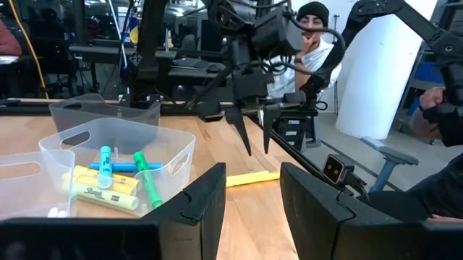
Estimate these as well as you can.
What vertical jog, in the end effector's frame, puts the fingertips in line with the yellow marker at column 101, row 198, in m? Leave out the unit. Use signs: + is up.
-0.153
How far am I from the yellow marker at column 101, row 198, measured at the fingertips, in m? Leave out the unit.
0.319
